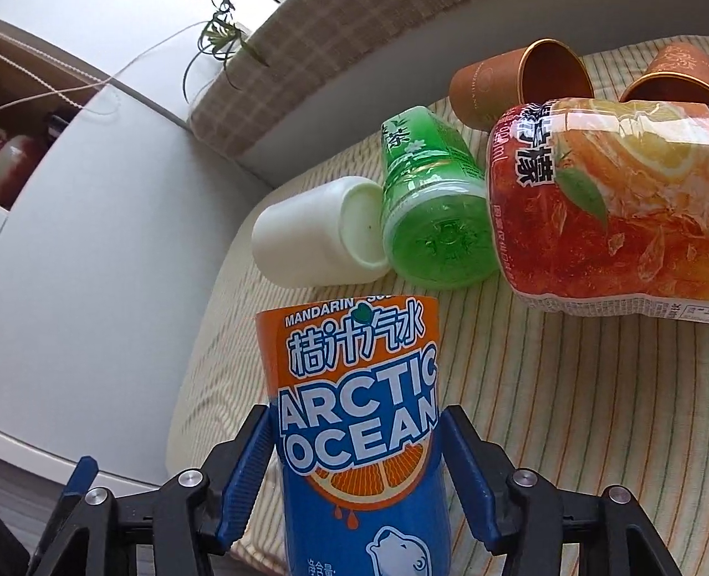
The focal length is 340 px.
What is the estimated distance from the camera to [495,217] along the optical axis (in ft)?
0.325

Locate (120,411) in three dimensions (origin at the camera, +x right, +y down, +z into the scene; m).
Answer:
(-0.375, 0.185, 0.423)

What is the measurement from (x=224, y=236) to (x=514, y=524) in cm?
62.1

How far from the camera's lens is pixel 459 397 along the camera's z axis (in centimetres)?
15.3

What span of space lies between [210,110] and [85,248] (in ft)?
1.008

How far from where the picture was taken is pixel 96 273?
425 mm

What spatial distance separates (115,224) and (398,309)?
1.804 ft

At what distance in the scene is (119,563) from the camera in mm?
43

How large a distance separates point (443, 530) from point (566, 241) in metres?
0.100

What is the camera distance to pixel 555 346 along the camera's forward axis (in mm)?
131

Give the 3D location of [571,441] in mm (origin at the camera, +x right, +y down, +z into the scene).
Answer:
(87, 59, 106)

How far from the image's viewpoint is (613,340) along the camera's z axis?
0.112 meters

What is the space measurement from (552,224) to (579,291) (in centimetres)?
2.4

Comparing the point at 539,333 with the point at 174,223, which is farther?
the point at 174,223

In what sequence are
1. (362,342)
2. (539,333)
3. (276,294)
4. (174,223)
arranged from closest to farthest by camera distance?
(362,342), (539,333), (276,294), (174,223)

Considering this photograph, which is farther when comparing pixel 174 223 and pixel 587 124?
pixel 174 223

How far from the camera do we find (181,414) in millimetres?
378

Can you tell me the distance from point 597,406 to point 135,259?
1.949 ft

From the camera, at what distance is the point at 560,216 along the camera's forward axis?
81mm

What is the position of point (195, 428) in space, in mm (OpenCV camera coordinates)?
(-181, 155, 333)

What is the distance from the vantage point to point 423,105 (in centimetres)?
40.2

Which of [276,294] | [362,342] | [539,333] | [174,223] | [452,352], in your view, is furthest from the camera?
[174,223]

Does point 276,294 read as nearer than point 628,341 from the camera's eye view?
No
